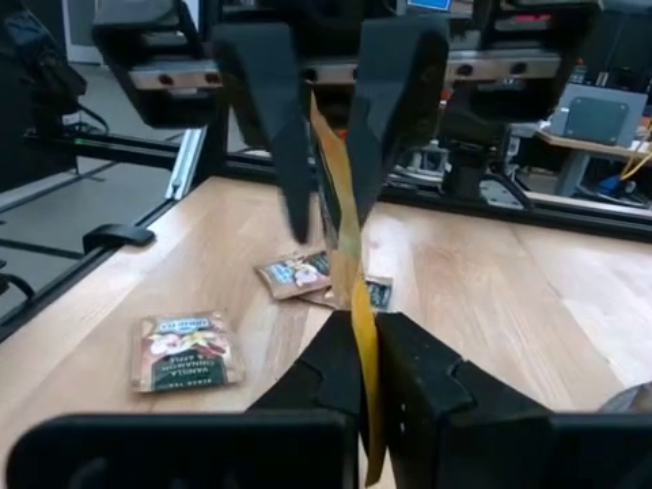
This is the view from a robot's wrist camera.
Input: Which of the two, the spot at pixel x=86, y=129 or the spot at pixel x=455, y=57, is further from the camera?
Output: The spot at pixel x=86, y=129 is the more distant one.
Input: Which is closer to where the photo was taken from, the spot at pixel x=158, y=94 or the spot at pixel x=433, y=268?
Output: It's the spot at pixel x=158, y=94.
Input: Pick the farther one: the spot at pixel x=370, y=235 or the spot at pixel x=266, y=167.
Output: The spot at pixel x=266, y=167, by depth.
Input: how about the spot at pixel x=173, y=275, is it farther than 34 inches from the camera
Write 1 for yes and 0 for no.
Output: 0
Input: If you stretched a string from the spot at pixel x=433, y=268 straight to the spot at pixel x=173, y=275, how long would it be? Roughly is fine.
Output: ~10 inches
